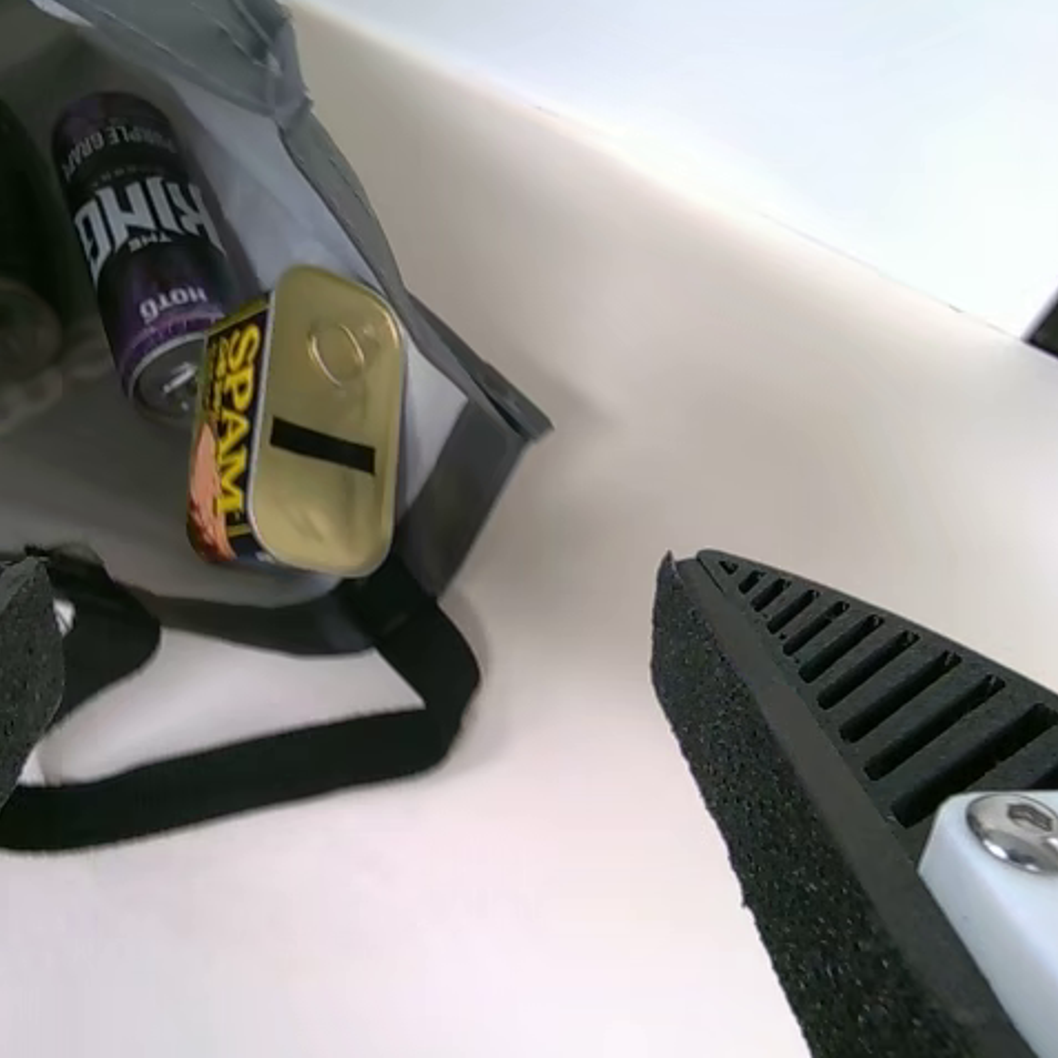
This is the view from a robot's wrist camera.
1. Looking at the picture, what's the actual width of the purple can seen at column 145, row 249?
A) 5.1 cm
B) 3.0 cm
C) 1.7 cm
A
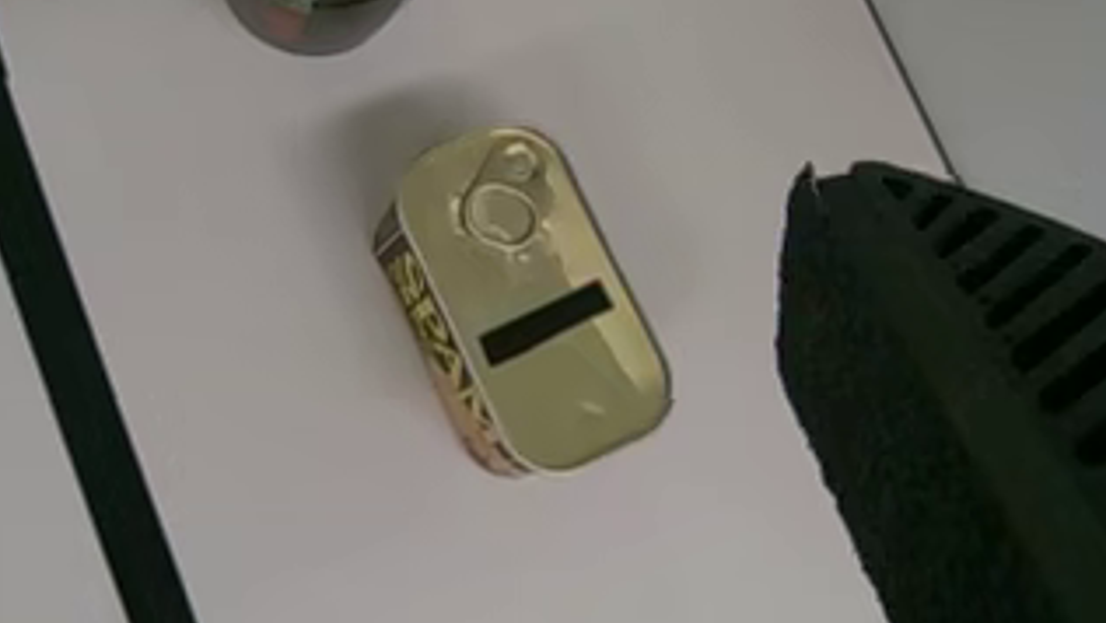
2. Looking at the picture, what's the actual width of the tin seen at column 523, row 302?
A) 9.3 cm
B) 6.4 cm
B
